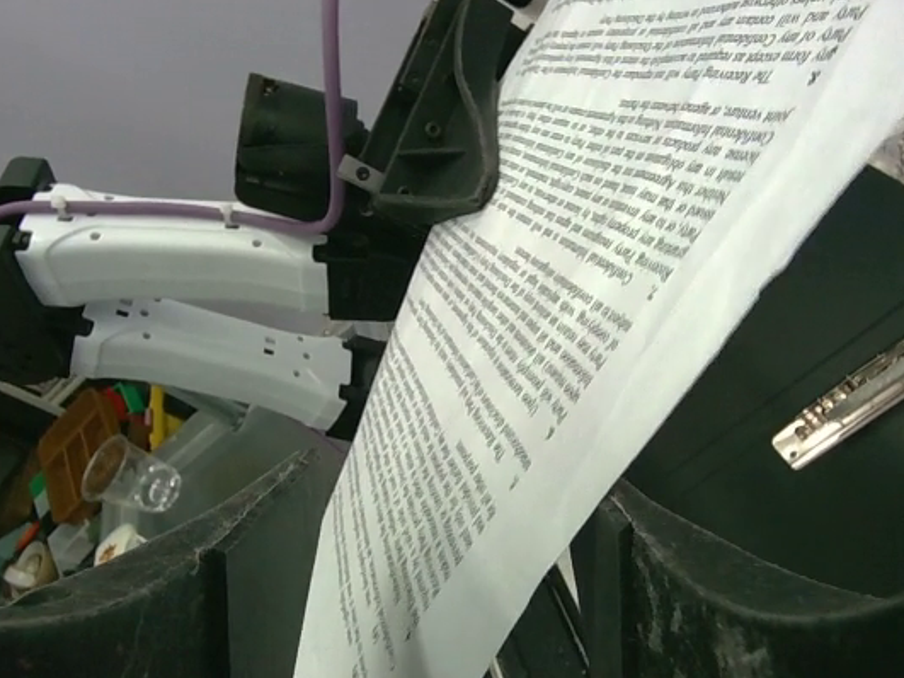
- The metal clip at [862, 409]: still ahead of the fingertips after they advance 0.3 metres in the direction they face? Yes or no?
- No
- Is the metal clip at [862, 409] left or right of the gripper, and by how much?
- 27.3 centimetres right
